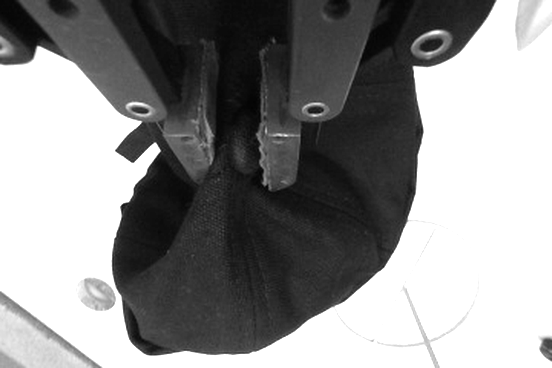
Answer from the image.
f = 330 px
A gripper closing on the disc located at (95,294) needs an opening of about 49 mm.
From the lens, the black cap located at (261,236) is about 99 mm away.
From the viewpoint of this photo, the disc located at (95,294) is 390 mm away.
